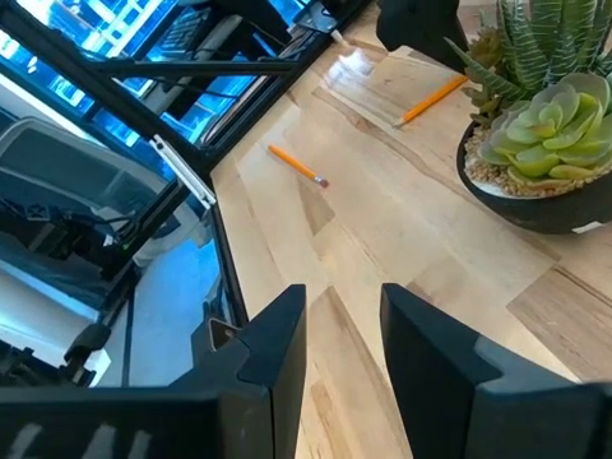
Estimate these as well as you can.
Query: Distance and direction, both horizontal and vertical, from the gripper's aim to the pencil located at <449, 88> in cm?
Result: Right by 12.4 cm and up by 4.4 cm.
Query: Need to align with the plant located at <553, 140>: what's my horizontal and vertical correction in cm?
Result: Right by 10.5 cm and up by 2.7 cm.
